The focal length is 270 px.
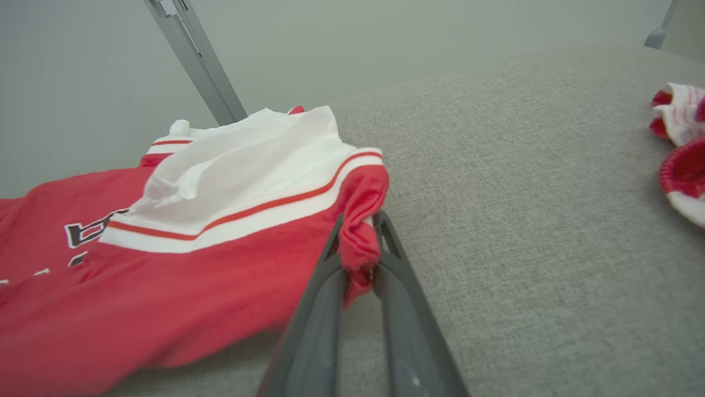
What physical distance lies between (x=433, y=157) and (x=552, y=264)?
0.09 m

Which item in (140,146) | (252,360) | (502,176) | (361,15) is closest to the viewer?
(252,360)

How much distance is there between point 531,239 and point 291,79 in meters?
0.55

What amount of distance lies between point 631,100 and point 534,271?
181mm

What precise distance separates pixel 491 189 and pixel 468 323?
80 millimetres

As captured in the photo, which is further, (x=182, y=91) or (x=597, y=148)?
(x=182, y=91)

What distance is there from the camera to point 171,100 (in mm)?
579

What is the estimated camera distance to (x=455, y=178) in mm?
167

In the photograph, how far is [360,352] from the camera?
0.363 ft

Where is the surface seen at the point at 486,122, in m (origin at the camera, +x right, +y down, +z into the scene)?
(0.102, -0.057, 0.205)

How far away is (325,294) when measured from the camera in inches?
2.74

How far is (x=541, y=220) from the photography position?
5.37 inches

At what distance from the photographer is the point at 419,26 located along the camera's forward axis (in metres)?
0.51

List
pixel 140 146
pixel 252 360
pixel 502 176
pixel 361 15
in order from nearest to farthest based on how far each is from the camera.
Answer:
pixel 252 360
pixel 502 176
pixel 361 15
pixel 140 146

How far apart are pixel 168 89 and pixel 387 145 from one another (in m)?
0.58

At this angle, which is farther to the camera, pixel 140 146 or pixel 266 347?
pixel 140 146

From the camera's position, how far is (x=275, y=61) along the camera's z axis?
0.54 metres

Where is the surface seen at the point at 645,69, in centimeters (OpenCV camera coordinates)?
(25.9, -11.4, 22.4)

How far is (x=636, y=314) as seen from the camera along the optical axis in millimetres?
100

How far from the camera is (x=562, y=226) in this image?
13.2cm

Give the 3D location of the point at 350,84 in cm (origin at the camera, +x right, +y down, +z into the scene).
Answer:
(-0.3, -24.2, 57.7)

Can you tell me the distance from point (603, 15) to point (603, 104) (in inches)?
21.74

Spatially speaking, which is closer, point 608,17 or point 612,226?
point 612,226
